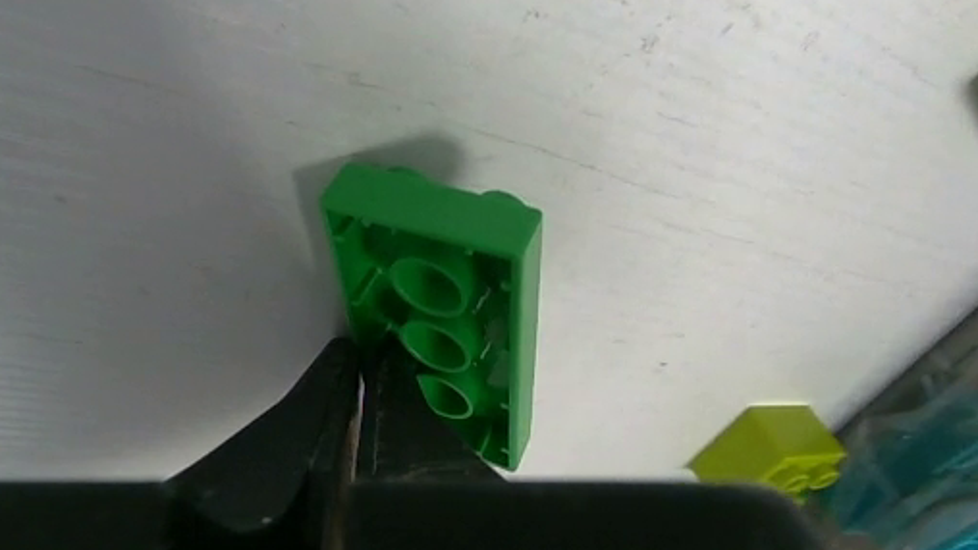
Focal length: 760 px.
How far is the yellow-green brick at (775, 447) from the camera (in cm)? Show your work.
Actual size ~ 3.9 cm
Opposite edges: (718, 436), (841, 460)
Size in pixels = sqrt((841 - 718)**2 + (460 - 436)**2) = 125 px
Depth = focal length * actual size / size in pixels = 760 * 3.9 / 125 = 23.7 cm
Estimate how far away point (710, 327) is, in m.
0.192
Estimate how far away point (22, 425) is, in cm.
13.9
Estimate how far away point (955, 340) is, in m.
0.241
